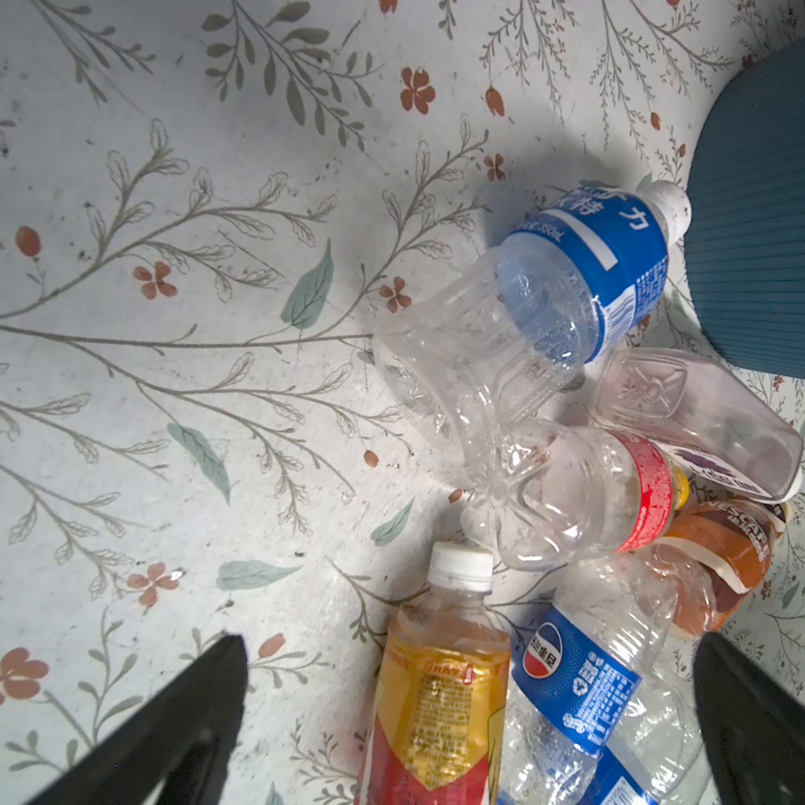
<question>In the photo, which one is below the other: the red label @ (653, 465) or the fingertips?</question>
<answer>the fingertips</answer>
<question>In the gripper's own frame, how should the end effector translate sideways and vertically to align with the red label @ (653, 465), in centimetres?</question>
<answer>right 9.4 centimetres, down 3.8 centimetres</answer>
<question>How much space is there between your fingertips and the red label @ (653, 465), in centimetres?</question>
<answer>16.1 centimetres</answer>
